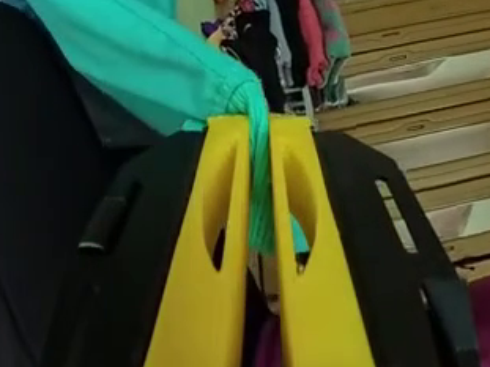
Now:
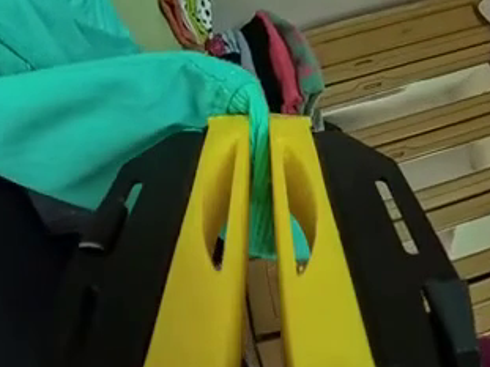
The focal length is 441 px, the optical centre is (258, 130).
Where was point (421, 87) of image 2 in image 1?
[445, 63]
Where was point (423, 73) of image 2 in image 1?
[448, 49]
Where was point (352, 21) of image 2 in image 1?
out of view
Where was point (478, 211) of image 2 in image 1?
out of view
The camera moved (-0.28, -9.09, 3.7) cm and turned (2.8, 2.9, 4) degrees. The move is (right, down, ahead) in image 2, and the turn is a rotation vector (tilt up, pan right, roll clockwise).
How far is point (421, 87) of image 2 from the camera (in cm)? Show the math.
Same point in image 1: (445, 63)
Lens distortion: too large to triangulate
Depth: about 236.0 cm
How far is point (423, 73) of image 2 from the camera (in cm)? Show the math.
Same point in image 1: (448, 49)
Lens distortion: too large to triangulate
Depth: about 235.1 cm
